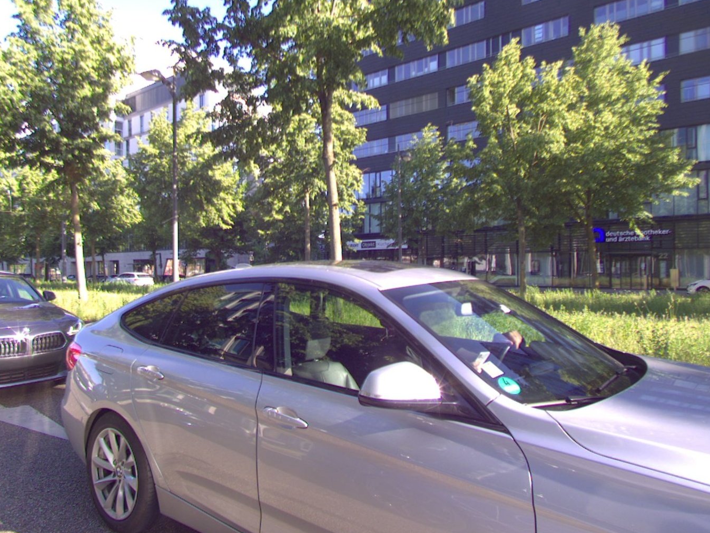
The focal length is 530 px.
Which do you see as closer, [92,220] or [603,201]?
[603,201]

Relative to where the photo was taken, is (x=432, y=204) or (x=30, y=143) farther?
(x=432, y=204)

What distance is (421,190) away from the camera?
103 ft

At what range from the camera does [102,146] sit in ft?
48.7

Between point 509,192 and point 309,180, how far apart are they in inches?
347

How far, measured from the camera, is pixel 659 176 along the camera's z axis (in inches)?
1184

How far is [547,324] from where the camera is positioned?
292 cm

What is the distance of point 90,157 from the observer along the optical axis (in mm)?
15204

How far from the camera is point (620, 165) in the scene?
26.5 meters

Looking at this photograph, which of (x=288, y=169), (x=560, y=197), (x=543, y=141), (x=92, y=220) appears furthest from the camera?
(x=92, y=220)

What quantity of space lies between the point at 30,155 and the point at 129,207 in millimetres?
25859

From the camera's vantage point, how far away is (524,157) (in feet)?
62.1

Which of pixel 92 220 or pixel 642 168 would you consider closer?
pixel 642 168

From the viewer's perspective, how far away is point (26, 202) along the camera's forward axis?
38.9 meters

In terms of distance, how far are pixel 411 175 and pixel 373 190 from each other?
23862mm

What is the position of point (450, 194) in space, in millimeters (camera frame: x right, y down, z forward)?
(6035, -4470, 34760)

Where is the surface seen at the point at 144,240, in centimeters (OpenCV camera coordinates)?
(-2180, -257, 5228)

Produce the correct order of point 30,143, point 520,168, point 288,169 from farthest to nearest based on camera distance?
1. point 288,169
2. point 520,168
3. point 30,143

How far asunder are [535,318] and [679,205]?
1652 inches

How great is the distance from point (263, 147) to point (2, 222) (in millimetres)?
47248

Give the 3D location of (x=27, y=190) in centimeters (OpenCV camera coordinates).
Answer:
(-2645, -597, 3958)

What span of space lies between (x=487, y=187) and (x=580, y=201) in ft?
51.7

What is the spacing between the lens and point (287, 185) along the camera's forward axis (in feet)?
82.7
